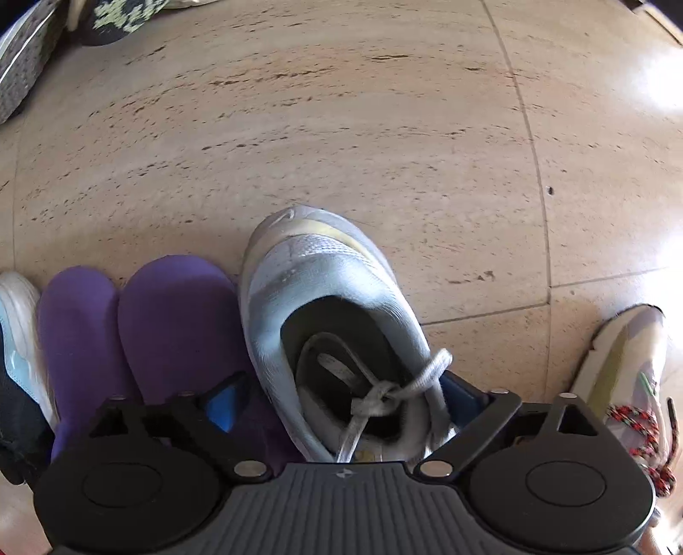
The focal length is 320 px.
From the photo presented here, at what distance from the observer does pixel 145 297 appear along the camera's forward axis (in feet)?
0.474

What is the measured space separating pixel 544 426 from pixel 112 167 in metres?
0.222

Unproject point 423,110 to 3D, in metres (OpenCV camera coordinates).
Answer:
(0.038, -0.092, 0.138)

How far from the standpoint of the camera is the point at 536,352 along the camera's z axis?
16.6cm

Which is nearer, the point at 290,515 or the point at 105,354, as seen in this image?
the point at 290,515

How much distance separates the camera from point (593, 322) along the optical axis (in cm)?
16.9

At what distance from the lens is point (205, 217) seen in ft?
0.464

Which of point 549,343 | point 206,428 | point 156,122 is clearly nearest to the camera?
point 206,428

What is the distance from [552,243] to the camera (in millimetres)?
155

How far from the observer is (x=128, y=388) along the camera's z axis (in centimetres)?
15.5

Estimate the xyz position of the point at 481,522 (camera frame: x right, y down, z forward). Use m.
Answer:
(0.023, 0.039, 0.040)

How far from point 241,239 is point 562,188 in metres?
0.182

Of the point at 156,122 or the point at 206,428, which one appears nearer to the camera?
the point at 206,428

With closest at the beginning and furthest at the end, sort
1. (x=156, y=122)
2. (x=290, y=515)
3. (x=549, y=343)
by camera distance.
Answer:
(x=290, y=515) < (x=156, y=122) < (x=549, y=343)

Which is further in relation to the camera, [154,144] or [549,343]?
[549,343]

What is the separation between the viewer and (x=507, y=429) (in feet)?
0.232

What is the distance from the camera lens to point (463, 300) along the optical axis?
6.17 inches

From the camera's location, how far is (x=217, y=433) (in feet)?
0.219

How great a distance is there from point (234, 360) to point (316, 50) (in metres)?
0.167

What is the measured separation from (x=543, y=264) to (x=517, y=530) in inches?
6.21

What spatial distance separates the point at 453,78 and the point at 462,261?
101 millimetres

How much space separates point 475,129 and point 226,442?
17.2cm

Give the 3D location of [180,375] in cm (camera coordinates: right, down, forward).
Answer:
(-9.0, 4.5, 15.0)
